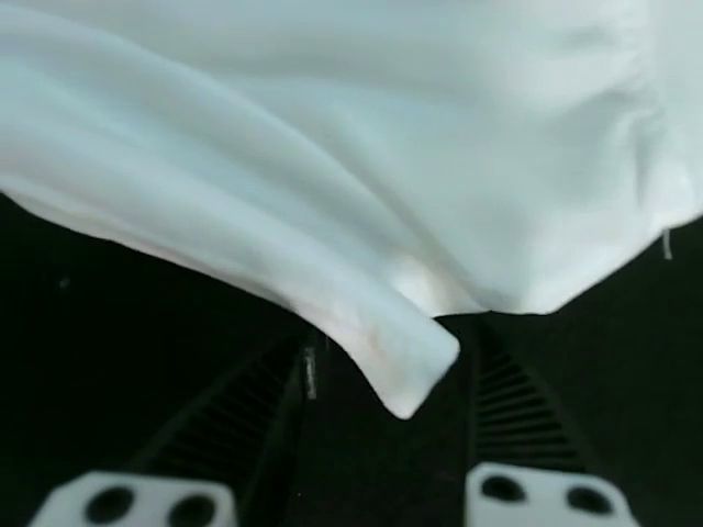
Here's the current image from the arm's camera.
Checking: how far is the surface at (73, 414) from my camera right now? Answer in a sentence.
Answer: Relative to the camera, the surface at (73, 414) sits at a depth of 15.2 centimetres.
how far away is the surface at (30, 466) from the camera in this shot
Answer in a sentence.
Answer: The distance between the lens and the surface at (30, 466) is 16.3 centimetres.
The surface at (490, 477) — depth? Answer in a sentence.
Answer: The distance between the lens and the surface at (490, 477) is 9.0 centimetres.
